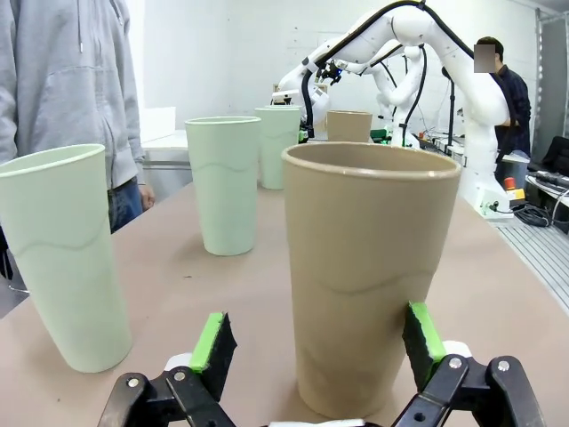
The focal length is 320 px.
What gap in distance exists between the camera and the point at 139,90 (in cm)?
177.7

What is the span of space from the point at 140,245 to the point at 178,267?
0.283 feet

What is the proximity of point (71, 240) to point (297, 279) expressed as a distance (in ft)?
0.45

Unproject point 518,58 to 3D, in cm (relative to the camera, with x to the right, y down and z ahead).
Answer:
(282.7, -194.8, 281.8)

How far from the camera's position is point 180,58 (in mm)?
2177

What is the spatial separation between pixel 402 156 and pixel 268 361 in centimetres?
17.4

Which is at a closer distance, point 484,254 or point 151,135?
point 484,254

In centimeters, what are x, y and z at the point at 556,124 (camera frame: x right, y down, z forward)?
(309.1, -107.0, 261.3)

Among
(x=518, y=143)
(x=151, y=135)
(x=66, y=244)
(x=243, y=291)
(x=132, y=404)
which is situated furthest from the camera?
(x=518, y=143)

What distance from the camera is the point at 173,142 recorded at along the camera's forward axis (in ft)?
4.30

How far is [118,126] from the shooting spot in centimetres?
64.5

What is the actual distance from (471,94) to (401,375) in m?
0.85

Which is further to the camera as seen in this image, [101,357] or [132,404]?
[101,357]

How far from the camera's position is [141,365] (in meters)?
0.22

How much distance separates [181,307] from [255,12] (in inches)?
145.31

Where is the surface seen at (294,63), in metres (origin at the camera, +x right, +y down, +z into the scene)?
(0.100, -1.733, 3.323)

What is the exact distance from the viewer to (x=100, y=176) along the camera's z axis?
0.605 feet

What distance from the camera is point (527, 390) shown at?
0.203ft

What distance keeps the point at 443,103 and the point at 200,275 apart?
3442 mm

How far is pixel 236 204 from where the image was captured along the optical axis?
1.197 feet

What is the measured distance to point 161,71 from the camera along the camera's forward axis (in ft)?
6.41

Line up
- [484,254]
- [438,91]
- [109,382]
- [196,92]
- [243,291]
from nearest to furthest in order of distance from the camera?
1. [109,382]
2. [243,291]
3. [484,254]
4. [196,92]
5. [438,91]

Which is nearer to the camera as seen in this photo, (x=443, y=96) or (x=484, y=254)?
(x=484, y=254)
